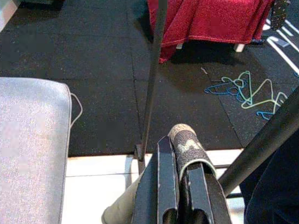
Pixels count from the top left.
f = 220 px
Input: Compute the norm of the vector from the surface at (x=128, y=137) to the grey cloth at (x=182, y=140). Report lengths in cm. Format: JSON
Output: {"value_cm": 90.4}
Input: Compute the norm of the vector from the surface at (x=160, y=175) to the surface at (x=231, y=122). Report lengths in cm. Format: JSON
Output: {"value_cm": 113.7}
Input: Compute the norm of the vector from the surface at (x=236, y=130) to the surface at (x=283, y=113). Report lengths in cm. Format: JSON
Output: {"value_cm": 100.5}
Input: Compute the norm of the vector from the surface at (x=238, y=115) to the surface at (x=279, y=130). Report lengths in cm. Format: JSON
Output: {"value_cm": 108.5}
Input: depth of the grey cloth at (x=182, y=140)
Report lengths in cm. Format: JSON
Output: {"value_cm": 9.2}
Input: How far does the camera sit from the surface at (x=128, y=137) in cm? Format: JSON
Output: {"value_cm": 98.4}
